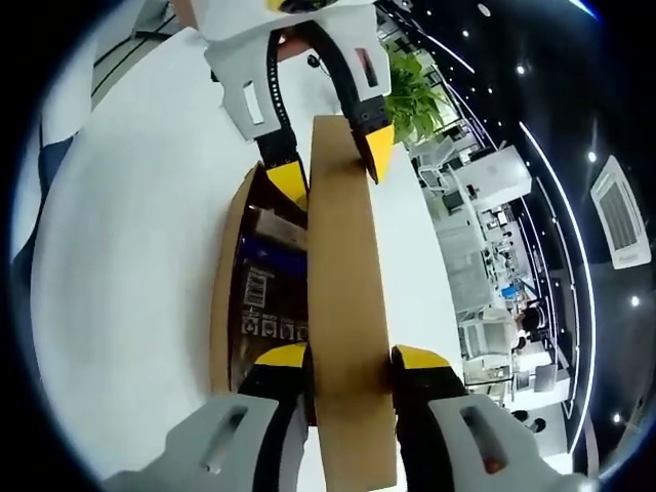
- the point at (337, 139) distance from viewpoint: 16.2 centimetres
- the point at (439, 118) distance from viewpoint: 49.5 centimetres
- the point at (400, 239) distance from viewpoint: 61.6 centimetres
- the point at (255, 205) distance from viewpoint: 23.2 centimetres
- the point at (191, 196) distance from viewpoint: 23.4 centimetres
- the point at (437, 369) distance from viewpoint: 7.6 centimetres
